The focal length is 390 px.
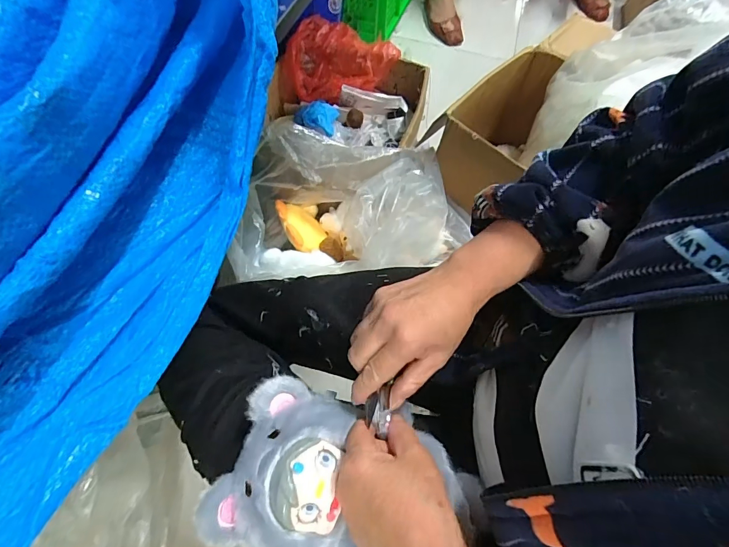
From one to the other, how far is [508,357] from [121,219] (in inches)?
11.29

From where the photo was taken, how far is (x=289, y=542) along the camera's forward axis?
0.874 ft

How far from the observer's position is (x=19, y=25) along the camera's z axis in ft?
0.602

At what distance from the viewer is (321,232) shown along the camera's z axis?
2.452 ft

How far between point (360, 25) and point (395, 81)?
1.204 ft

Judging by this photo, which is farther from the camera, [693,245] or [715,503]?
[693,245]

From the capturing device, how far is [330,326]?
0.432 meters

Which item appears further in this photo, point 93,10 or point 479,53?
point 479,53

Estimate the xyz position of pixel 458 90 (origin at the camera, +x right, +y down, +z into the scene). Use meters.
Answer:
(0.306, -0.595, 1.257)

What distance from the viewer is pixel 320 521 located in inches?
10.68

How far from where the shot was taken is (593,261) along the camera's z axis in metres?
0.288

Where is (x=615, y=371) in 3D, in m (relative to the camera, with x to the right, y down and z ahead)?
(0.131, 0.051, 0.201)

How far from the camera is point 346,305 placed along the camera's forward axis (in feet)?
1.432

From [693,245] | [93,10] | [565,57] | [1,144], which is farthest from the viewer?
[565,57]

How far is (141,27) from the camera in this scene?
19.6 centimetres

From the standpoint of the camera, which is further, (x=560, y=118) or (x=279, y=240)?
(x=279, y=240)

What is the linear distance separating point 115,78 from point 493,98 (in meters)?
0.752

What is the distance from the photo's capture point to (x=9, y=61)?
181 mm

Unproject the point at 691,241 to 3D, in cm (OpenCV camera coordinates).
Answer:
(15.9, -1.5, 18.8)

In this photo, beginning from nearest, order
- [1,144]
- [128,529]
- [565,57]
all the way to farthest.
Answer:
1. [1,144]
2. [128,529]
3. [565,57]

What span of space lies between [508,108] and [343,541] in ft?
2.741

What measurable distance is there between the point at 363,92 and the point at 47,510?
79.4 cm

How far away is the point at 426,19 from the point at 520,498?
1.347m
